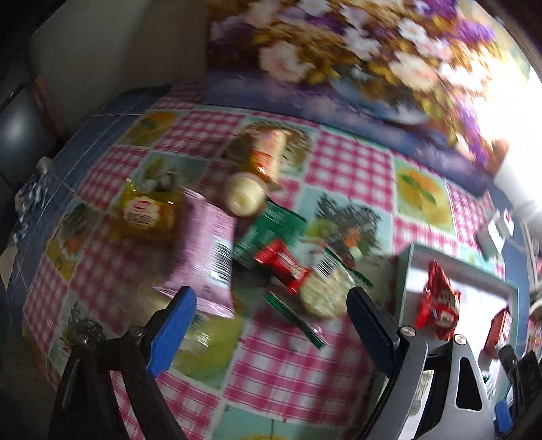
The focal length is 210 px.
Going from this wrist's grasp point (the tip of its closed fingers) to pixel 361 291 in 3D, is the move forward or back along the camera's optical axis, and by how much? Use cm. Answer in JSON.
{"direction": "back", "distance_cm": 3.5}

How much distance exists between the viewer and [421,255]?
0.601 feet

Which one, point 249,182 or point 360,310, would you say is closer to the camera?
point 360,310

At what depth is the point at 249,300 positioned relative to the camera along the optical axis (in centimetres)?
18.2

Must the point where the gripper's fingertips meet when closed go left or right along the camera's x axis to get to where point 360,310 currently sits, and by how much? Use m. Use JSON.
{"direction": "right", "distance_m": 0.044}

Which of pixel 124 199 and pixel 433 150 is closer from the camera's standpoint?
pixel 124 199

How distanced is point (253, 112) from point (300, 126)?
8.8cm

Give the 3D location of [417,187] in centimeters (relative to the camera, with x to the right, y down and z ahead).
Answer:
(22.0, -6.8, 24.9)

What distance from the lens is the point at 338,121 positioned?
287 millimetres

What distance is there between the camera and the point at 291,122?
303 millimetres

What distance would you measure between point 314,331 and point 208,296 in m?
0.091

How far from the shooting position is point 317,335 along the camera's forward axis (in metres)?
0.157

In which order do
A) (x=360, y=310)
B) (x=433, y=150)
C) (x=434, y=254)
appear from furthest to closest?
(x=433, y=150)
(x=434, y=254)
(x=360, y=310)

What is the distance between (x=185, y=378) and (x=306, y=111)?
389mm

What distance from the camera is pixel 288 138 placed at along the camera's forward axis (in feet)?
0.920

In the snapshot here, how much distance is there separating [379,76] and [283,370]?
15.09 inches

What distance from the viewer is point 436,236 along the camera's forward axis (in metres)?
0.212

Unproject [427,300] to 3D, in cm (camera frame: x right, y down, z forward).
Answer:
(14.7, 6.3, 14.5)

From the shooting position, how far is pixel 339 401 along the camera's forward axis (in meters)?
0.136

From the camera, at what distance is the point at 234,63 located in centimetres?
26.1

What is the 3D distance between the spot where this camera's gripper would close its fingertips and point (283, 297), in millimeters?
53

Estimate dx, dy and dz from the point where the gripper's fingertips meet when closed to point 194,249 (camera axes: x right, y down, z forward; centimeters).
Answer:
(-5.6, -2.2, 1.6)

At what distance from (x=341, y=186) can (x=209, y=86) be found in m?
0.301

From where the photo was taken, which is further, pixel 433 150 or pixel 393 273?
pixel 433 150

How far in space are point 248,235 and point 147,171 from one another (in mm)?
197

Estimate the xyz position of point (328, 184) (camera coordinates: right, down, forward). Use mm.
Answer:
(72, -58, 243)

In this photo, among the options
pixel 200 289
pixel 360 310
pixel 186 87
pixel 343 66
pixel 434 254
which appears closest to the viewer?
pixel 360 310
